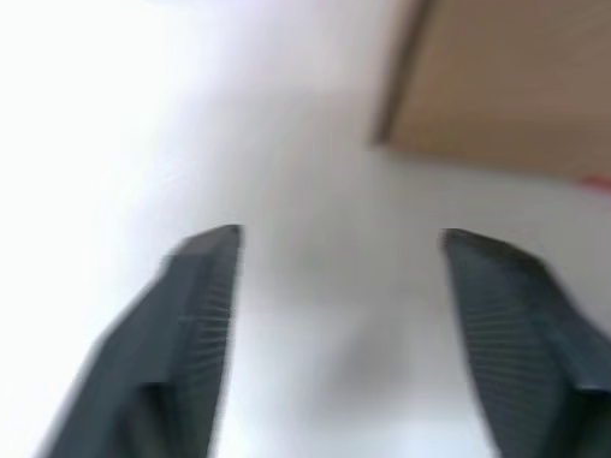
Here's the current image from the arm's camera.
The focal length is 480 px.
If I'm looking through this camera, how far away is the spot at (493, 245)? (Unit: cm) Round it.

about 8cm

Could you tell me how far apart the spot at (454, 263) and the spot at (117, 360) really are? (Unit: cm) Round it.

about 6cm

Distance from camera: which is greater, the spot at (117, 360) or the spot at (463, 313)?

the spot at (463, 313)

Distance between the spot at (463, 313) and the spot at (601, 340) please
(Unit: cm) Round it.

about 3cm

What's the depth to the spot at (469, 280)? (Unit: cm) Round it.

about 9cm

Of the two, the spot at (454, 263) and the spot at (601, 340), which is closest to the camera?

the spot at (601, 340)

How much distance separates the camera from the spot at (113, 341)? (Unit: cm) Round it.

about 7cm

